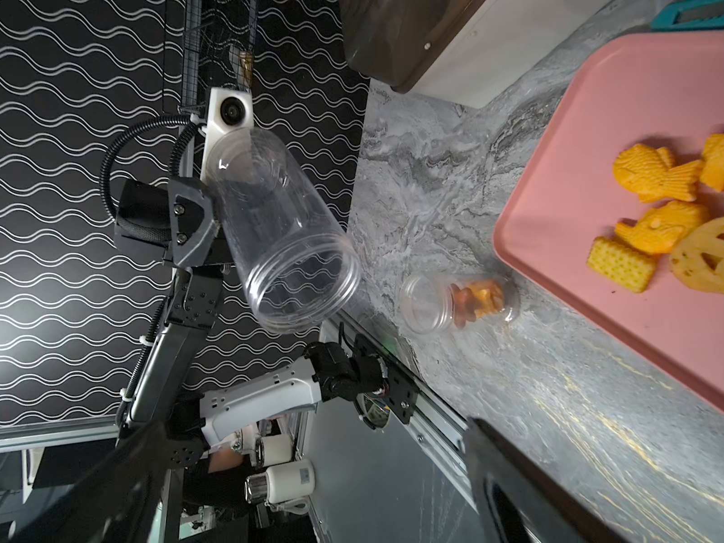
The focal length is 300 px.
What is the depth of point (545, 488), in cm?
6.7
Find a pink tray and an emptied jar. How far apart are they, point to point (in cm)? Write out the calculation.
Pink tray: pixel (662, 89), depth ≈ 25.7 cm
Emptied jar: pixel (441, 300), depth ≈ 32.0 cm
Offset across the image ≈ 23.7 cm
Depth offset = 32.0 - 25.7 = 6.3 cm
Total distance = √(offset across the image² + depth offset²) = √(23.7² + 6.3²) = 24.5 cm
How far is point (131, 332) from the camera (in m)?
0.675
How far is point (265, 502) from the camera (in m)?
0.842
